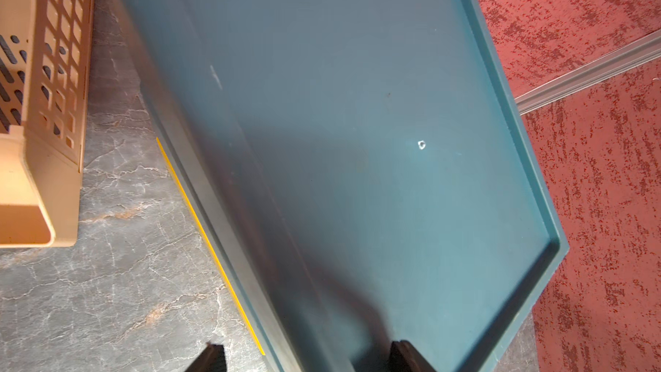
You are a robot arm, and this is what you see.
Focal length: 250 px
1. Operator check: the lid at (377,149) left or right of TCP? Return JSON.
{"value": "right"}
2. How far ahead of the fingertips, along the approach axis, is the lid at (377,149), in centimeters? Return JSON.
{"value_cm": 4.4}
